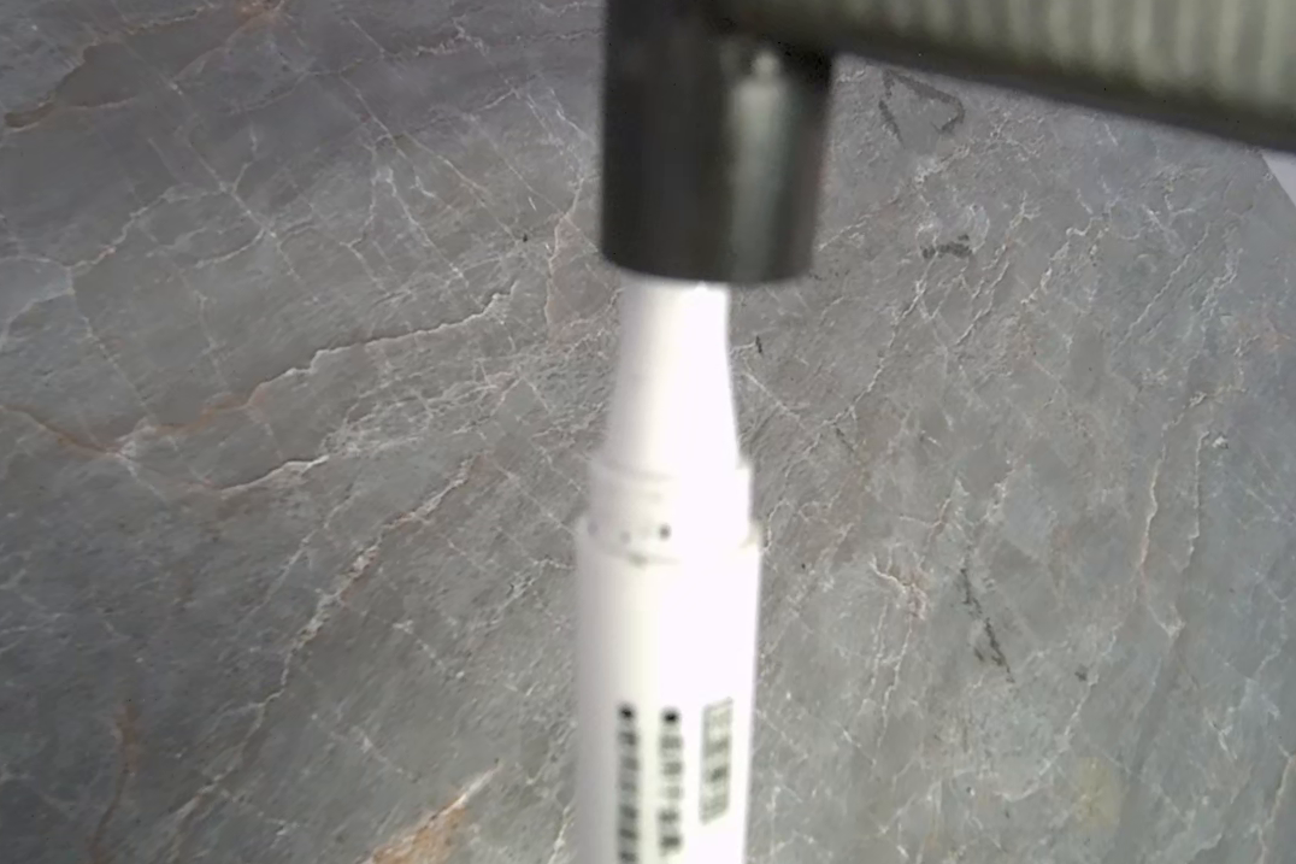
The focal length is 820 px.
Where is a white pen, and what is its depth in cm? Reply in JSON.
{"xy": [665, 536], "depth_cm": 5.6}
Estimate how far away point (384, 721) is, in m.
0.178
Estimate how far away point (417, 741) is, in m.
0.179
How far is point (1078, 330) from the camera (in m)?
0.321
